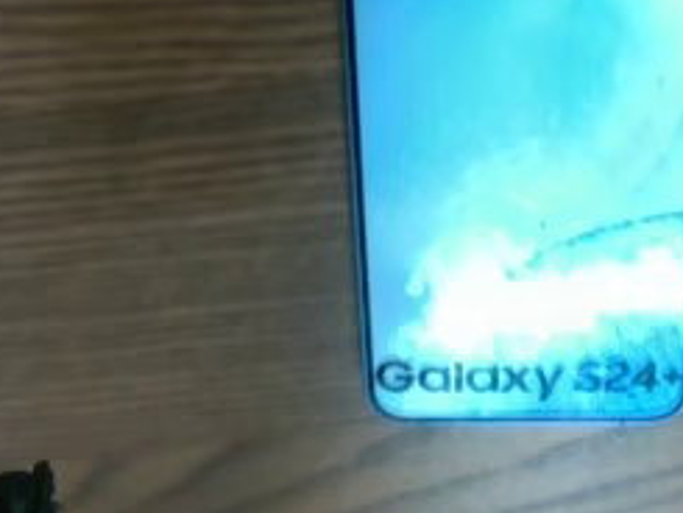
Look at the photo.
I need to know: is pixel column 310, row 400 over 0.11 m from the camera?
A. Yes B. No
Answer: A. Yes
